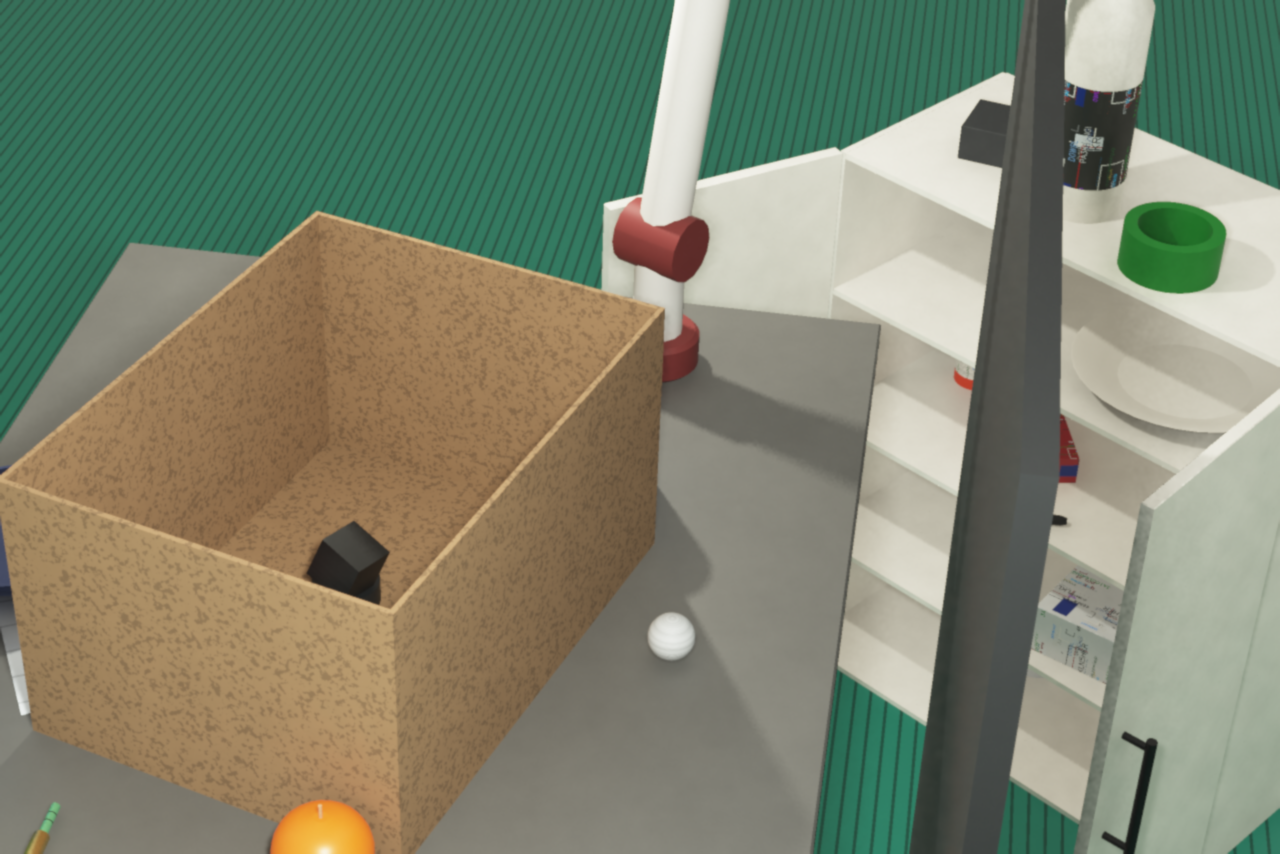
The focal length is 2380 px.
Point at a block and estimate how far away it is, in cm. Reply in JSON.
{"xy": [348, 560], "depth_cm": 175.0}
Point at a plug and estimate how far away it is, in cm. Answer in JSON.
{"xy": [42, 834], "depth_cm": 158.8}
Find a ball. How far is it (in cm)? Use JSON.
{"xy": [671, 636], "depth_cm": 174.8}
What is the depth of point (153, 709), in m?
1.614
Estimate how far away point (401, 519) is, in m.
1.896
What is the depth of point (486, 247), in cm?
380.5
